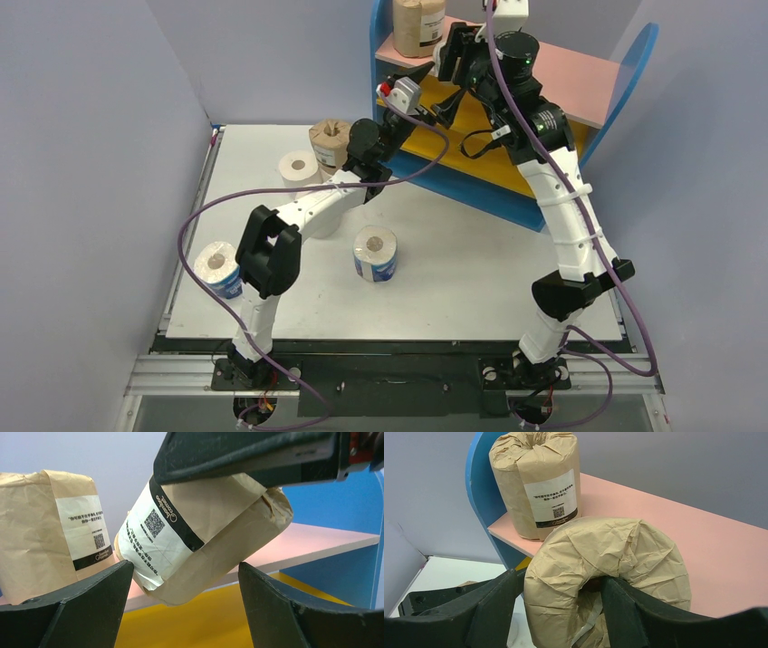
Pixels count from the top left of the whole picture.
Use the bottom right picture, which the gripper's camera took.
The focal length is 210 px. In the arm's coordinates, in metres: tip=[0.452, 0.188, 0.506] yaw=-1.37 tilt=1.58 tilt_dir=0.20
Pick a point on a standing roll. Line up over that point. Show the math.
Standing roll: at (537, 480)
Going straight down, the gripper lands at: (557, 573)
Offset right in the image ~ -0.021 m
Offset up in the image ~ 0.116 m
Image right, in the arm's axes = (cos(yaw), sin(yaw)) = (cos(-1.37), sin(-1.37)) = (0.199, -0.980)
Image up, in the arm's axes = (-sin(yaw), cos(yaw)) = (0.980, 0.199)
Move = offset right * image right + offset up * image up = -0.021 * (0.199, -0.980) + 0.116 * (0.980, 0.199) = (0.110, 0.044) m
Goal = tip + move = (0.452, 0.188) + (0.110, 0.044) = (0.562, 0.232) m
Length of the move = sqrt(0.110**2 + 0.044**2) = 0.118 m
Already lined up (within 0.02 m)? 0.118 >= 0.02, so no
